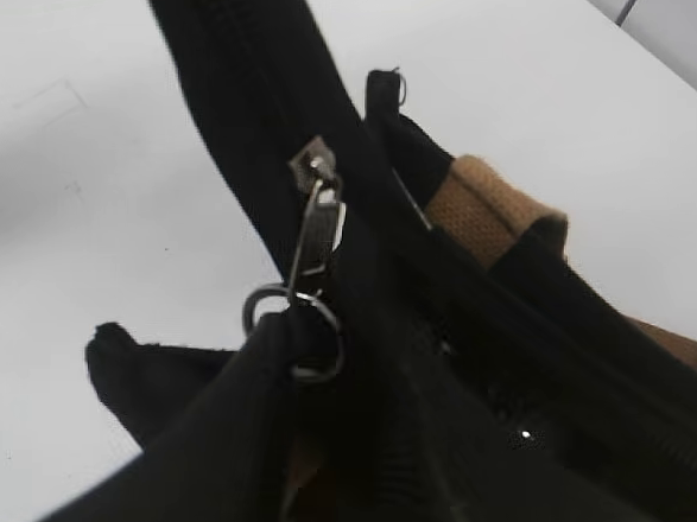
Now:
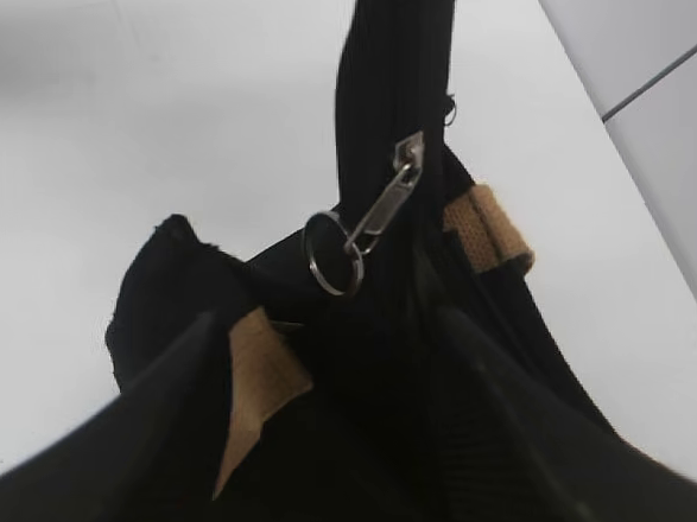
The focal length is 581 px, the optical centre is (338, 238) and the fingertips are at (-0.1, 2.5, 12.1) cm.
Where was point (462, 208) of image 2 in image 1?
[452, 190]
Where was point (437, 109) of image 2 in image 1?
[335, 99]
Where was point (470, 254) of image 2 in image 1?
[481, 239]
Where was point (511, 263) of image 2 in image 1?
[530, 235]
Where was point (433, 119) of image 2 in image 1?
[337, 112]
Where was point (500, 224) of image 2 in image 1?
[499, 194]
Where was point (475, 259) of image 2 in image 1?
[488, 242]
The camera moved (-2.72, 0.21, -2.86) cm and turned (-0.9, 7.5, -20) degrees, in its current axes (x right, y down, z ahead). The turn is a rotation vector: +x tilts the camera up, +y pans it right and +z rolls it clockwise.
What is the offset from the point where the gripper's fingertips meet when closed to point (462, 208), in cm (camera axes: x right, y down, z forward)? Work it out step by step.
Same point in image 1: (452, 190)
Lens distortion: small
Corrected for the turn = (452, 190) rotated by (0.9, -7.5, 20) degrees = (387, 210)
Disparity in x = 387 - 462 = -75 px
Pixels from centre = 387 - 338 = 49 px
Depth = (focal length * move right - pixels from centre * move ahead) / disparity = (581 * (-2.72) - 49 * (-2.86)) / (-75) = (-1580.32 - (-140.14)) / (-75) = -1440.18 / (-75) = 19.2 cm
Right of the camera = (x - centre x) * depth / focal length = (462 - 338) * 19.2 / 581 = 4.1 cm
Down from the camera = (y - centre y) * depth / focal length = (208 - 238) * 19.2 / 581 = -1.0 cm
From the fingertips = (right, down, depth) - fingertips = (4.1, -1.0, 19.2) - (-0.1, 2.5, 12.1) = (4.2, -3.5, 7.1) cm
Between the fingers? no
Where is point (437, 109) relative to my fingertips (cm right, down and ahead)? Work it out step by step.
Same point in image 1: (335, 99)
Lens distortion: small
Corrected for the turn = (335, 99) rotated by (0.9, -7.5, 20) degrees = (310, 83)
Disparity in x = 310 - 437 = -127 px
Pixels from centre = 310 - 338 = -28 px
Depth = (focal length * move right - pixels from centre * move ahead) / disparity = (581 * (-2.72) - (-28) * (-2.86)) / (-127) = (-1580.32 - 80.08) / (-127) = -1660.4 / (-127) = 13.1 cm
Right of the camera = (x - centre x) * depth / focal length = (437 - 338) * 13.1 / 581 = 2.2 cm
Down from the camera = (y - centre y) * depth / focal length = (109 - 238) * 13.1 / 581 = -2.9 cm
From the fingertips = (right, down, depth) - fingertips = (2.2, -2.9, 13.1) - (-0.1, 2.5, 12.1) = (2.3, -5.4, 1.0) cm
Between the fingers? no
